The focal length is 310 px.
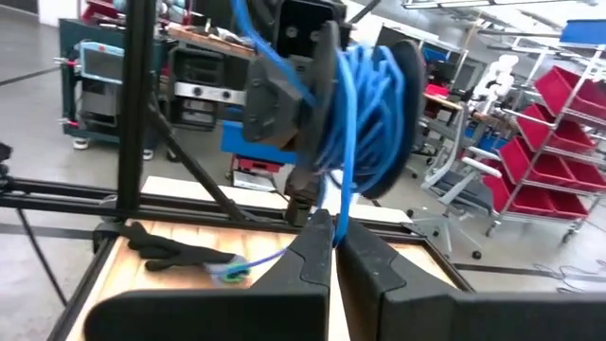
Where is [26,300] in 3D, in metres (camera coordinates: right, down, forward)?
(-1.052, 0.488, 1.152)

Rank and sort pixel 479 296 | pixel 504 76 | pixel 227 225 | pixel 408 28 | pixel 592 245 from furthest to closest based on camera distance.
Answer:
pixel 408 28, pixel 592 245, pixel 504 76, pixel 227 225, pixel 479 296

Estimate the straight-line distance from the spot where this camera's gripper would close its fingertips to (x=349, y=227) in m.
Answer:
0.02

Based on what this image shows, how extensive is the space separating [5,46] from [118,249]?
15.900 feet

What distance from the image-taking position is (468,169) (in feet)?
7.36

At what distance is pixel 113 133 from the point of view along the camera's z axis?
229.6cm

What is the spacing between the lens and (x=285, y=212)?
73.8 centimetres

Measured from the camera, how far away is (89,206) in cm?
58.2

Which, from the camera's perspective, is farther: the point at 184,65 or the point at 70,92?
the point at 70,92

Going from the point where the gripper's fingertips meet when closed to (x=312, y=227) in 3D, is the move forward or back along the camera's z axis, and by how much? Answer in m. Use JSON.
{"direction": "back", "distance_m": 0.019}

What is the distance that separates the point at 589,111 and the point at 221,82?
11.039 ft

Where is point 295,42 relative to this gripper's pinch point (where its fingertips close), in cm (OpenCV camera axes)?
(-1.7, -11.4, 11.6)

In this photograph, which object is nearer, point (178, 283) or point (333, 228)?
point (333, 228)

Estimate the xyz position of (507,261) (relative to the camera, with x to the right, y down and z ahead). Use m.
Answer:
(1.680, 0.741, 2.503)

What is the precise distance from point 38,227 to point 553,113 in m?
3.62

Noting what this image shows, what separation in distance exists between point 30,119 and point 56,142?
0.45 m

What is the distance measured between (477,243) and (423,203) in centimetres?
66.0

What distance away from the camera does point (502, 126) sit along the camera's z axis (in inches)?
121.76

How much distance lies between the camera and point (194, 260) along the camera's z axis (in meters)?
0.52

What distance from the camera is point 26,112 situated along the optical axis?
246.1 cm

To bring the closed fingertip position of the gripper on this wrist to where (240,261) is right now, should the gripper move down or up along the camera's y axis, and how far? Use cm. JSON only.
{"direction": "down", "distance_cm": 13.5}

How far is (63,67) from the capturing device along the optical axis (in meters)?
1.98

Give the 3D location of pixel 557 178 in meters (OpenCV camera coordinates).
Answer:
(2.295, 0.059, 2.751)

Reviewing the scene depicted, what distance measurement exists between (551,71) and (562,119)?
42.9 cm

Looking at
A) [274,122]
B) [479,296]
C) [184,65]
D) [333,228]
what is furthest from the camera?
[184,65]

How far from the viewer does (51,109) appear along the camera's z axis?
263.8 cm

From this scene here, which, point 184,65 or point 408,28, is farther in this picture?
point 408,28
